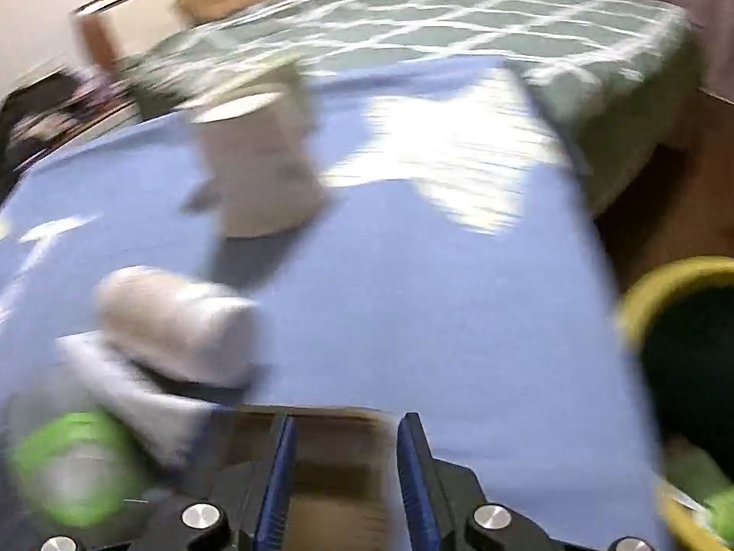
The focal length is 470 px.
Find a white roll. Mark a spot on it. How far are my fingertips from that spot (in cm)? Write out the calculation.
Where the fingertips would meet: at (347, 442), depth ~ 12.9 cm
White roll: at (193, 331), depth ~ 18.9 cm
Ahead = object depth - fingertip depth = 18.9 - 12.9 = 6.0 cm
Right of the fingertips ~ -6.3 cm
Down from the fingertips ~ -2.9 cm
Distance = sqrt(ahead**2 + right**2 + down**2) = sqrt(6.0**2 + (-6.3)**2 + (-2.9)**2) = 9.2 cm
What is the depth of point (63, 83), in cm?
167.1
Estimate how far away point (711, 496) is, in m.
0.269
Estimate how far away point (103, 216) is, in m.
0.390
